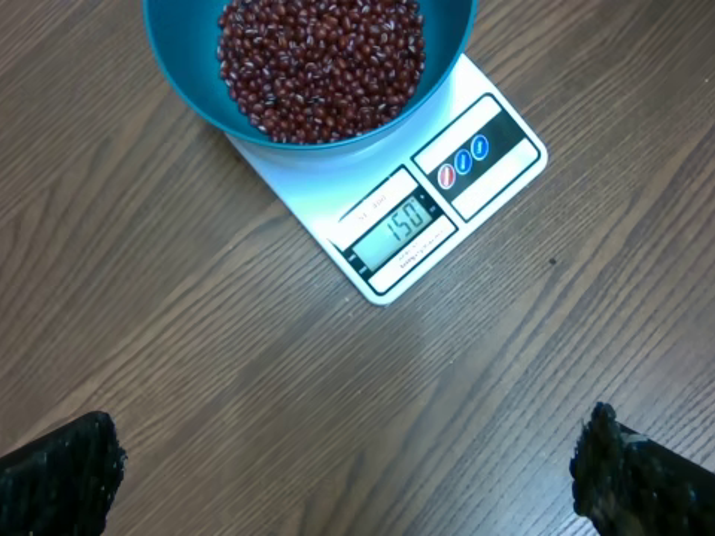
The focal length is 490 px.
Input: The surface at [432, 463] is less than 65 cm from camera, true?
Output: Yes.
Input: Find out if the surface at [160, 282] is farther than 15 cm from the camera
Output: Yes.
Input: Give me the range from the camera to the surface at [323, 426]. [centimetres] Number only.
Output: 32.1
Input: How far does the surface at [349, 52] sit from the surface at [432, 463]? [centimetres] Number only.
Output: 26.3
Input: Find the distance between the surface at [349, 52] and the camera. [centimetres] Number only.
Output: 28.6
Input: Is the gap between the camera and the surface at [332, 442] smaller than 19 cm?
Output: No.
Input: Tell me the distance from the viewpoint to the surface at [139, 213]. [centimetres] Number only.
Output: 34.1
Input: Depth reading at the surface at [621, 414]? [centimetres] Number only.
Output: 31.3
